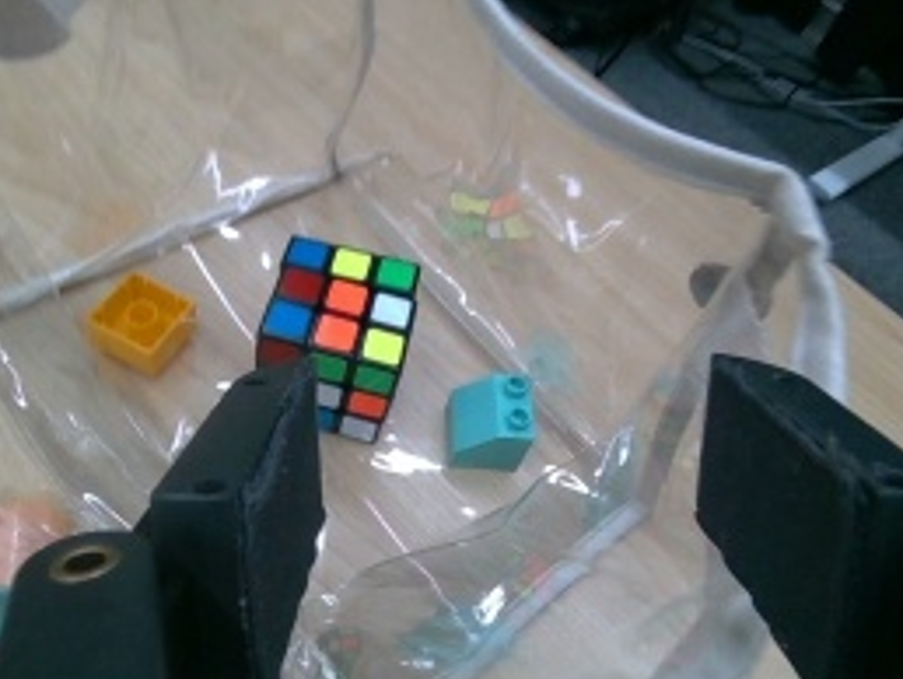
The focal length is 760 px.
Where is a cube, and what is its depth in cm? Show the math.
Position in the image: (341, 306)
Endpoints: (264, 321), (404, 356)
Size in pixels = √((404 - 264)² + (356 - 321)²) = 144 px
Physical size ≈ 5.3 cm
Depth = focal length × physical size / size in pixels = 760 × 5.3 / 144 = 28.0 cm
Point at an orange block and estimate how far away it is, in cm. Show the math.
Position in the image: (141, 323)
Endpoints: (103, 303), (184, 344)
Size in pixels = √((184 - 103)² + (344 - 303)²) = 91 px
Physical size ≈ 3.7 cm
Depth = focal length × physical size / size in pixels = 760 × 3.7 / 91 = 30.9 cm
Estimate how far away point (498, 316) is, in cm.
38.4
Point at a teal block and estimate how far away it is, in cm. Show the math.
Position in the image: (491, 404)
Endpoints: (491, 376), (491, 467)
Size in pixels = 467 - 376 = 91 px
Physical size ≈ 3.9 cm
Depth = focal length × physical size / size in pixels = 760 × 3.9 / 91 = 32.6 cm
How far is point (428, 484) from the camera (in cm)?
32.3
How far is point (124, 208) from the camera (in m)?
0.37
